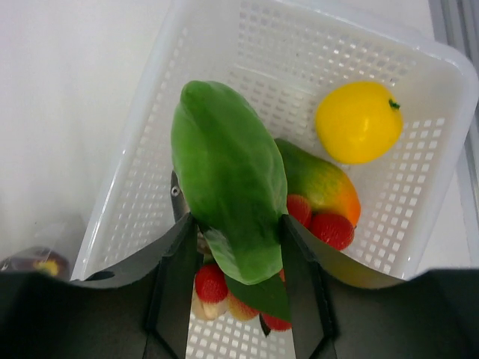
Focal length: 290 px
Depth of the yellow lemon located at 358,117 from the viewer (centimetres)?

about 26.5 cm

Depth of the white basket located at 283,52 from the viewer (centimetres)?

about 28.0 cm

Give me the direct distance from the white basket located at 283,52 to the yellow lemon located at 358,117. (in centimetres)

about 9.4 cm

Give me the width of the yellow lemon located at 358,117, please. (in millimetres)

about 76 mm

